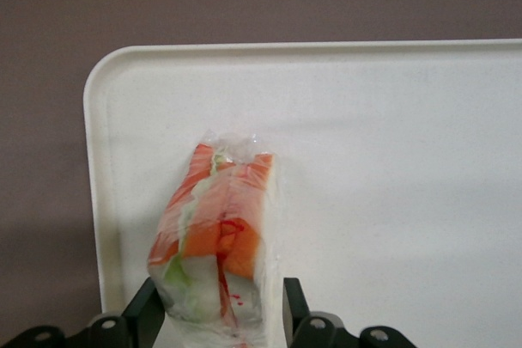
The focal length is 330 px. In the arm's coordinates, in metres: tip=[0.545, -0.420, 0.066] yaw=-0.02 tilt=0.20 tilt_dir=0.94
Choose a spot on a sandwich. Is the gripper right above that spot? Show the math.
Sandwich: at (217, 252)
Where the gripper would land: (225, 294)
Error right in the image ≈ -0.004 m
Error up in the image ≈ 0.030 m
Image right, in the arm's axes = (cos(yaw), sin(yaw)) = (cos(-0.02), sin(-0.02)) = (1.000, -0.020)
Image up, in the arm's axes = (-sin(yaw), cos(yaw)) = (0.020, 1.000)
Move = error right × image right + error up × image up = -0.004 × (1.000, -0.020) + 0.030 × (0.020, 1.000) = (-0.003, 0.030) m
Goal = tip + move = (0.545, -0.420) + (-0.003, 0.030) = (0.542, -0.390) m
Length of the move = √((-0.003)² + 0.030²) = 0.030 m
Lined up (within 0.02 m)? 0.030 ≥ 0.02, so no
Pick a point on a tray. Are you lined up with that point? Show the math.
Tray: at (385, 149)
Where the gripper would land: (225, 294)
Error right in the image ≈ 0.118 m
Error up in the image ≈ 0.078 m
Image right, in the arm's axes = (cos(yaw), sin(yaw)) = (cos(-0.02), sin(-0.02)) = (1.000, -0.020)
Image up, in the arm's axes = (-sin(yaw), cos(yaw)) = (0.020, 1.000)
Move = error right × image right + error up × image up = 0.118 × (1.000, -0.020) + 0.078 × (0.020, 1.000) = (0.120, 0.076) m
Goal = tip + move = (0.545, -0.420) + (0.120, 0.076) = (0.665, -0.344) m
Length of the move = √(0.120² + 0.076²) = 0.142 m
Lined up (within 0.02 m)? 0.142 ≥ 0.02, so no
